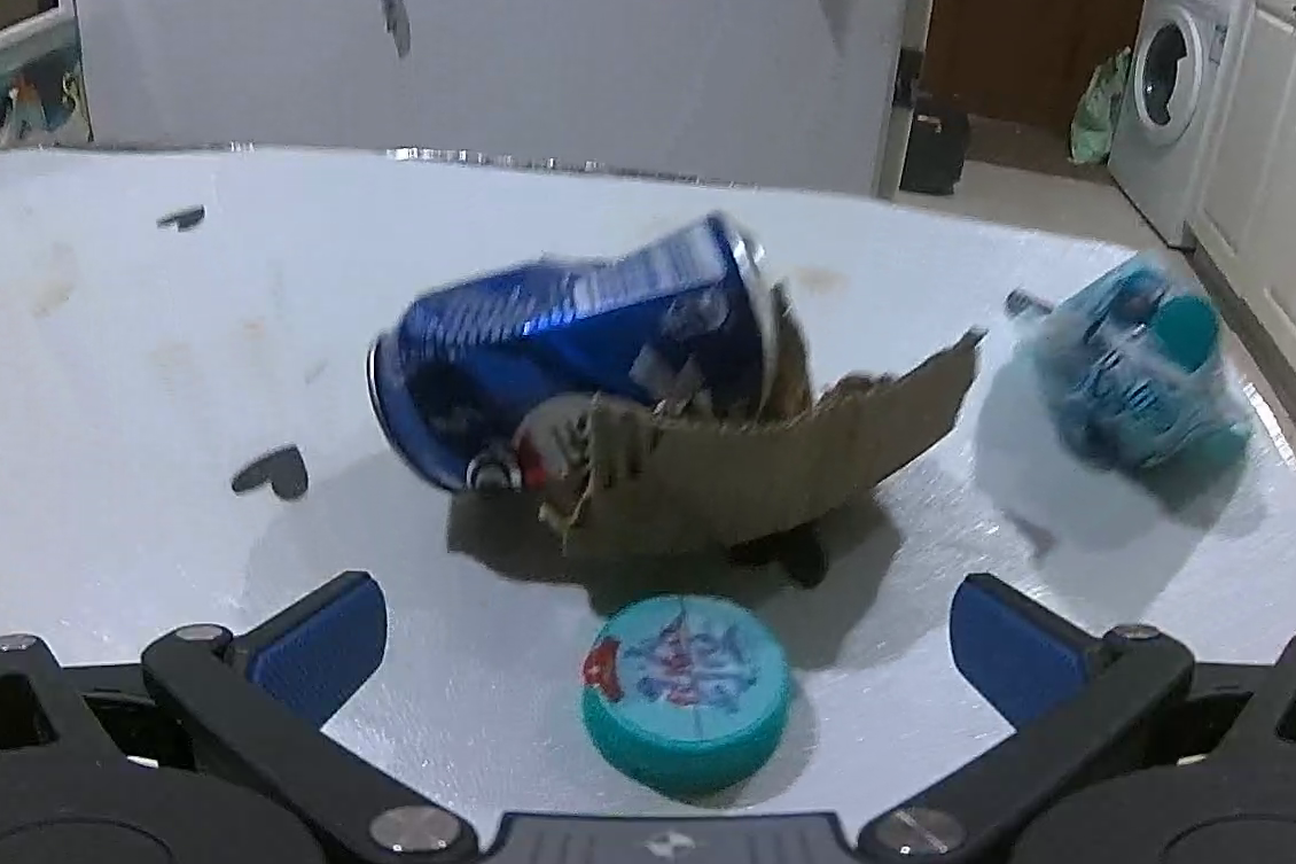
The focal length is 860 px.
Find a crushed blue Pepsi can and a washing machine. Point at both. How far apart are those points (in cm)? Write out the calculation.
Crushed blue Pepsi can: at (488, 374), depth ≈ 20.8 cm
Washing machine: at (1195, 12), depth ≈ 194.9 cm
Offset in the image plane ≈ 188.3 cm
Depth offset = 194.9 - 20.8 = 174.1 cm
Distance = √(offset in the image plane² + depth offset²) = √(188.3² + 174.1²) = 256.5 cm
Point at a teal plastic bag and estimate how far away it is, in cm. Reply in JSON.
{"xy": [1093, 125], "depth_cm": 261.9}
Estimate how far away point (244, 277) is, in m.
0.351
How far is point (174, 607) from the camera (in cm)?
20.8
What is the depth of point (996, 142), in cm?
272.8
